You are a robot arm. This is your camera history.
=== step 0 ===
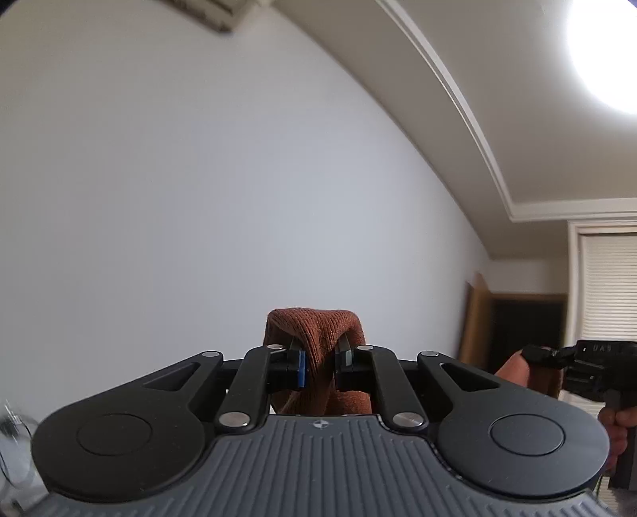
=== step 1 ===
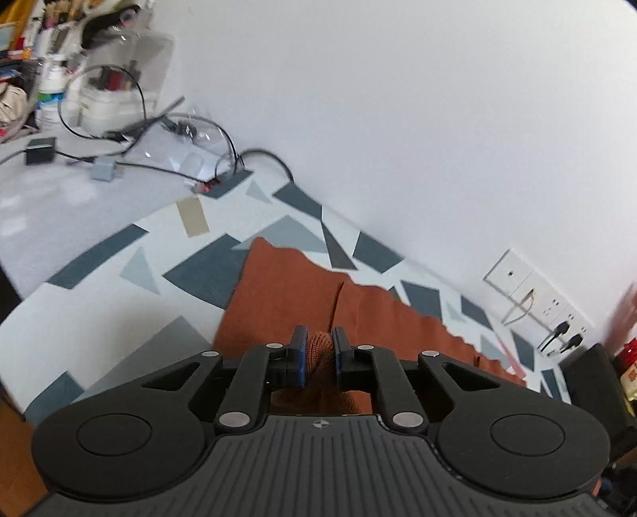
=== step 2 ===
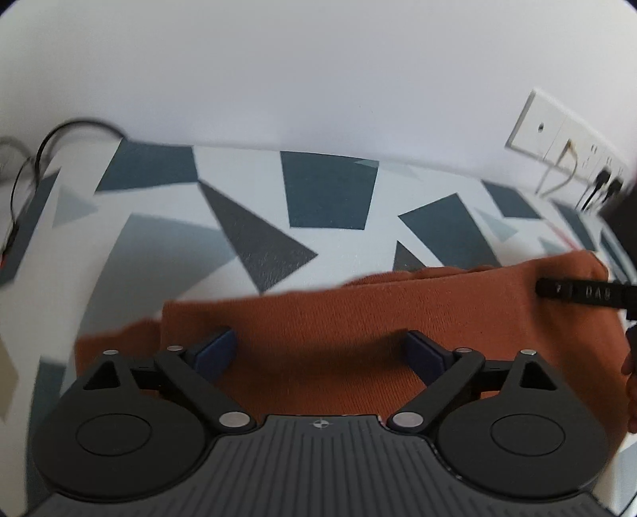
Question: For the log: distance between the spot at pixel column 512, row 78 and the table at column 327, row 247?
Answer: Around 11.8 in.

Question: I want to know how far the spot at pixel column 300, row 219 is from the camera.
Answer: Around 9.3 in.

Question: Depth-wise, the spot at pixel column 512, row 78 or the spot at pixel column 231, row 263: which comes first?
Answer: The spot at pixel column 231, row 263.

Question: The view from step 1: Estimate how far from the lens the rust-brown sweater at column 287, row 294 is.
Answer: Around 14.4 in.

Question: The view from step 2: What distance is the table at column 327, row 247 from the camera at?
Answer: Around 8.8 in.

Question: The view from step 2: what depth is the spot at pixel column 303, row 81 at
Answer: Around 9.8 in.

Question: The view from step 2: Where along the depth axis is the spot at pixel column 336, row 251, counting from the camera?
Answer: Around 8.7 in.

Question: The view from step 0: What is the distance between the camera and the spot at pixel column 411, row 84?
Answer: Around 45.6 in.

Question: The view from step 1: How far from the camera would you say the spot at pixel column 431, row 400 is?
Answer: Around 3.1 in.

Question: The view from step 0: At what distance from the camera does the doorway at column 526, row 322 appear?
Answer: Around 79.1 in.

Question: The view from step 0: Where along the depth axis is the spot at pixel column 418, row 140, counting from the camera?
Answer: Around 59.1 in.

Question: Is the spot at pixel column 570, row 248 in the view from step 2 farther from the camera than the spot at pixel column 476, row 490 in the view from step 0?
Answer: Yes.

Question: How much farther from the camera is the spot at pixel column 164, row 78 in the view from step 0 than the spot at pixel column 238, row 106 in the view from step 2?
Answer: 15.2 in.

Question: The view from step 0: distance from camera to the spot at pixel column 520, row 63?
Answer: Around 35.0 in.

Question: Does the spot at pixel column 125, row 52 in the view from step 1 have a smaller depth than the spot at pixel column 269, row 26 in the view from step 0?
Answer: Yes.

